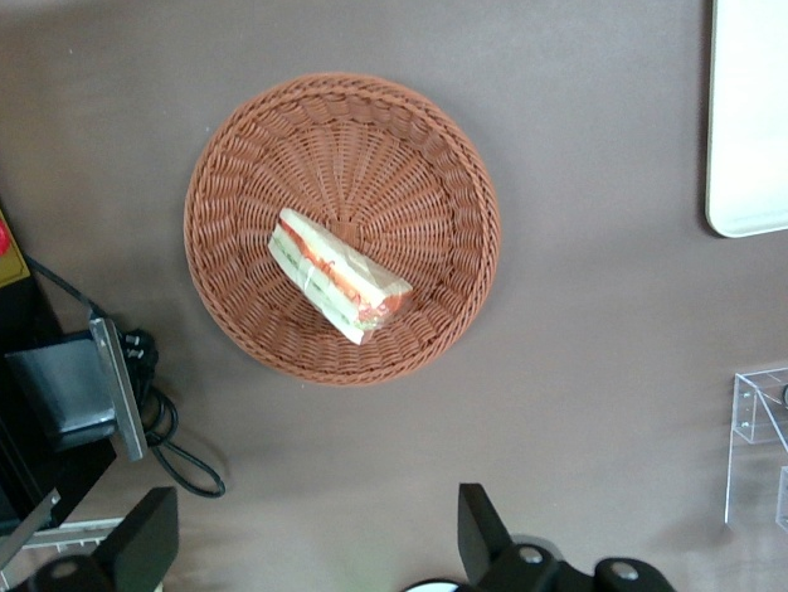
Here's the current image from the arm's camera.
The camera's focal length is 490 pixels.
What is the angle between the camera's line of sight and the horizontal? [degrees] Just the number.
72
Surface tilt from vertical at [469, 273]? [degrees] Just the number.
22
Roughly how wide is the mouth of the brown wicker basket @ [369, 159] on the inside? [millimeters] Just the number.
273
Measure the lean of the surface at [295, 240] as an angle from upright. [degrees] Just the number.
45
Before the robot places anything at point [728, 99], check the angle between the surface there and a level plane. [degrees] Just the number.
0
